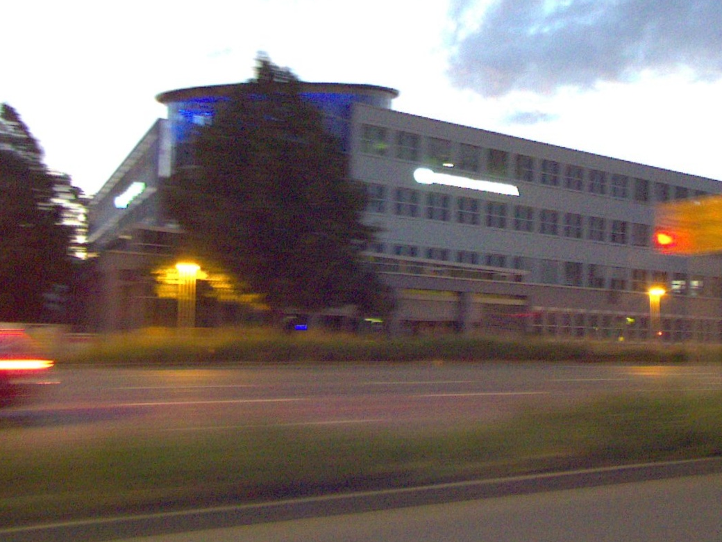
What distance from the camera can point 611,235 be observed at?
5591cm

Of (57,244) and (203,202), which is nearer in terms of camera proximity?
(203,202)

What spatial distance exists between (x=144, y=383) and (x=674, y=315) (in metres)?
45.2

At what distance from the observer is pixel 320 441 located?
19.1ft

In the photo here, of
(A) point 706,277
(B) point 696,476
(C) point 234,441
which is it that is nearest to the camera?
(C) point 234,441

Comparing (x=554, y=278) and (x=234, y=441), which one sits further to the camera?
(x=554, y=278)

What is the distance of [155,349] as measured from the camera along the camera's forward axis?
72.7ft

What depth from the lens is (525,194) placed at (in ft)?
169

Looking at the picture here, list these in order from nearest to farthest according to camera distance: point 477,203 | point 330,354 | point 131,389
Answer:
point 131,389, point 330,354, point 477,203

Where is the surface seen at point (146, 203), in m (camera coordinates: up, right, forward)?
(4.78, -16.20, 52.37)

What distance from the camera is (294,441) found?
5.38 metres

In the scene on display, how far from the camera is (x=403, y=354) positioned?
25223 millimetres

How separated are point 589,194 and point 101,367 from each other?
43.7 m

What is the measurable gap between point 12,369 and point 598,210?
52.2 m

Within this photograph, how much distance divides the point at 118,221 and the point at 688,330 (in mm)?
48950

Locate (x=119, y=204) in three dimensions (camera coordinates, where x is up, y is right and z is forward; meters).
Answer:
(5.63, -21.70, 62.38)

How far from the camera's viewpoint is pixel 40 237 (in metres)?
31.9

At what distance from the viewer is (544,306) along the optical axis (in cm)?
4489

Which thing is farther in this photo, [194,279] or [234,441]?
[194,279]

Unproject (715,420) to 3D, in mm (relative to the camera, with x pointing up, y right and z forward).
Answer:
(-1632, 4024, 7599)

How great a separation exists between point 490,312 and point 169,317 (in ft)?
66.7

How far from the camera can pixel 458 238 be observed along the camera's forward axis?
48367 mm

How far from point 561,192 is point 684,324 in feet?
44.2
